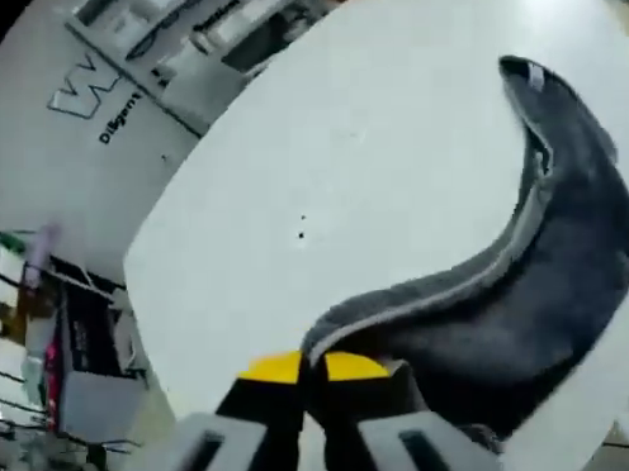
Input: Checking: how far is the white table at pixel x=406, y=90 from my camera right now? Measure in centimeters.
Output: Approx. 46.3 centimeters
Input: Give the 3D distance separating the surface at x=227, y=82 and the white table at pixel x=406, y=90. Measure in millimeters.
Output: Approx. 1160 millimeters
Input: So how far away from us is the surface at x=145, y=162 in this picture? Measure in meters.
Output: Approx. 2.036 meters
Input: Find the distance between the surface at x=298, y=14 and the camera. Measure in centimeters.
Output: Approx. 195.8 centimeters
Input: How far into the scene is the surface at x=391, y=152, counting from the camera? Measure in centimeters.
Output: Approx. 42.1 centimeters
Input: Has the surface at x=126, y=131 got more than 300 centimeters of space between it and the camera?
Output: No
